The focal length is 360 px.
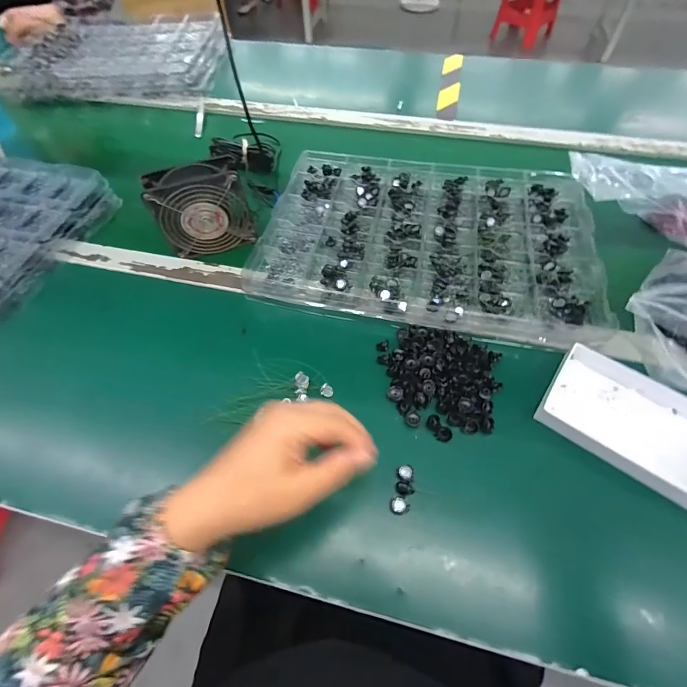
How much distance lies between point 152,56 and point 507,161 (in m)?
0.804

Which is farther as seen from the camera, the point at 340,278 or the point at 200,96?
the point at 200,96

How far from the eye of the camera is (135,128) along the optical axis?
2.989ft

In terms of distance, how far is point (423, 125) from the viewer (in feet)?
2.321

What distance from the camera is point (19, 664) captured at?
216 millimetres

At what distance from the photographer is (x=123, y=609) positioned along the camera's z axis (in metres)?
0.216

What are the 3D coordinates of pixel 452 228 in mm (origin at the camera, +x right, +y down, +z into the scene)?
(156, -165, 523)

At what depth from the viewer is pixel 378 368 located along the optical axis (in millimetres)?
424

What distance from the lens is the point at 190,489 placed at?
0.792ft

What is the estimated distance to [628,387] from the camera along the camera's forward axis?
0.402 metres

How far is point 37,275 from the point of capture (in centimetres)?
50.3

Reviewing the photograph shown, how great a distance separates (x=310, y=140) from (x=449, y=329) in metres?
0.519

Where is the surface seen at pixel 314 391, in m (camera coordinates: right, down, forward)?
(-0.033, 0.054, 0.412)

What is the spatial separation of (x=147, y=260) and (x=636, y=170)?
0.780m

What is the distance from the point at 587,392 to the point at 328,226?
1.284 ft

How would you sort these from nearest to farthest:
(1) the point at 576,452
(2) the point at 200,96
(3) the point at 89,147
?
(1) the point at 576,452 → (2) the point at 200,96 → (3) the point at 89,147

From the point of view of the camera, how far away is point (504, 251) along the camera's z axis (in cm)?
51.4

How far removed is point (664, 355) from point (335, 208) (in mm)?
442

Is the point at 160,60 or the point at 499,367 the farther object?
the point at 160,60

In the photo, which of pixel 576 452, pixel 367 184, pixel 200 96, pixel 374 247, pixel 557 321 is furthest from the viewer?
pixel 200 96

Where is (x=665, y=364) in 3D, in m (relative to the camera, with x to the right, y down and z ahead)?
(0.323, 0.021, 0.366)

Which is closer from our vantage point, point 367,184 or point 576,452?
point 576,452

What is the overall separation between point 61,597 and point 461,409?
35.3cm
